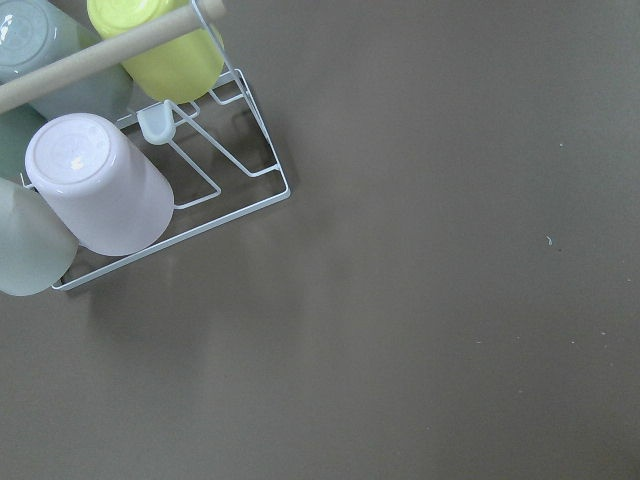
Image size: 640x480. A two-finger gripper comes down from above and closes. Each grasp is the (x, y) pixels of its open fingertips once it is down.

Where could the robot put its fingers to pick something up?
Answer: [[163, 95], [200, 182]]

